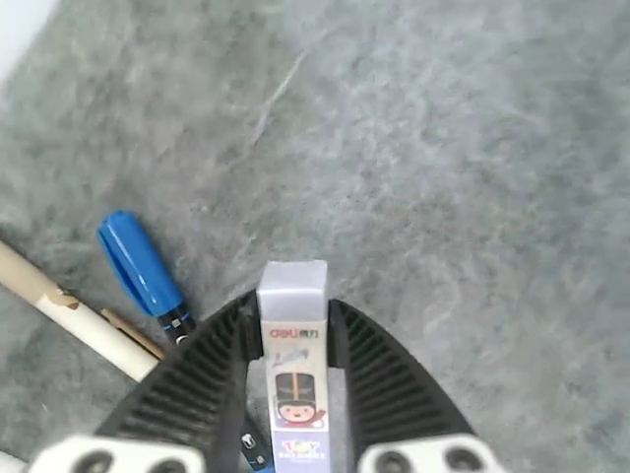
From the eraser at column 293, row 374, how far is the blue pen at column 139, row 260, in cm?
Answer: About 7.5 centimetres, straight-line.
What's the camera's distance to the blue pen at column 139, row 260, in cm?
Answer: Roughly 16.3 centimetres from the viewpoint.
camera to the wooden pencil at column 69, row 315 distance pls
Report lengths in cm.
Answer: I'd say 17.1 centimetres.
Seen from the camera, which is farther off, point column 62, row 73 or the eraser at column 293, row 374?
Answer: Point column 62, row 73 is the farther one.
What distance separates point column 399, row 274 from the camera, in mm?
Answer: It's 175 millimetres away.
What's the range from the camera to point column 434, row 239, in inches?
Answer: Somewhere near 6.8 inches.
